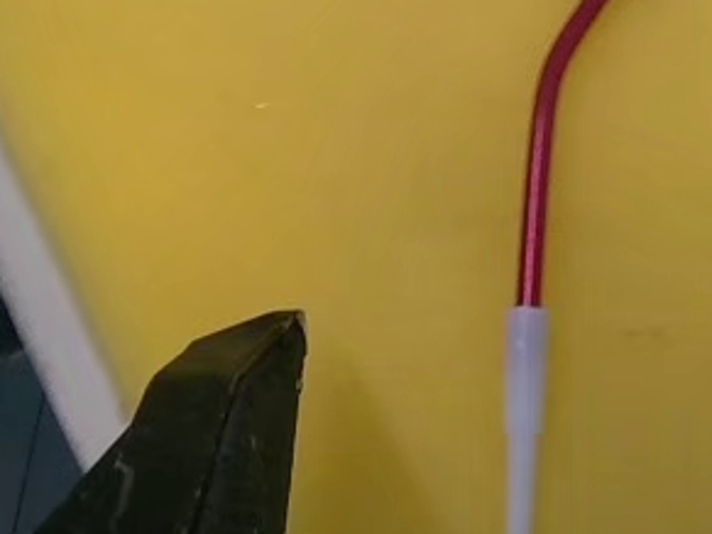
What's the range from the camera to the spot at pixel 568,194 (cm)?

Around 12.4 centimetres

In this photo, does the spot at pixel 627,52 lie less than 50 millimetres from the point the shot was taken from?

No

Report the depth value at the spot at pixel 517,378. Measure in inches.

Around 4.7 inches

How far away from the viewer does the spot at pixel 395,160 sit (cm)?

Around 12.6 centimetres

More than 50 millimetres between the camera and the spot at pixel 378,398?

Yes

